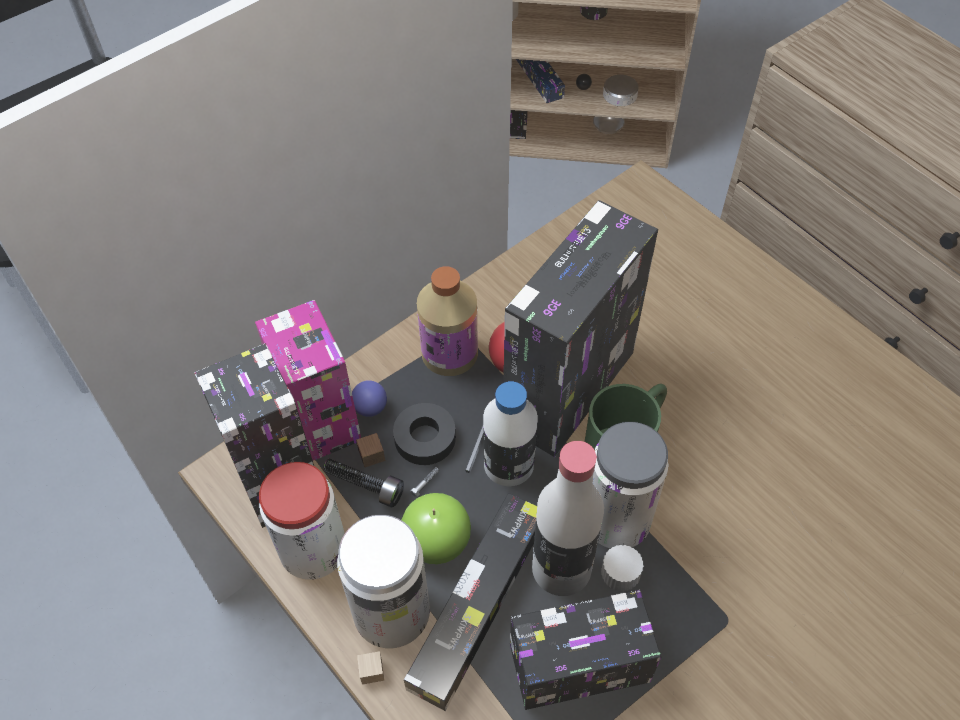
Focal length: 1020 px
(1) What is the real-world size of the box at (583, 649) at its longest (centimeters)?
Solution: Roughly 12.7 cm.
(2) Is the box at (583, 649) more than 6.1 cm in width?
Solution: Yes.
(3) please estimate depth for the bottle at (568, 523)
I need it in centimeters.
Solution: Roughly 88.7 cm.
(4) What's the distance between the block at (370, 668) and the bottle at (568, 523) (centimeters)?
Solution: Roughly 24.1 cm.
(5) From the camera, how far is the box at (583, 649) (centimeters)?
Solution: Roughly 90.3 cm.
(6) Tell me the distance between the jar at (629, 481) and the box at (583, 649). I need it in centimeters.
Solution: Roughly 15.4 cm.
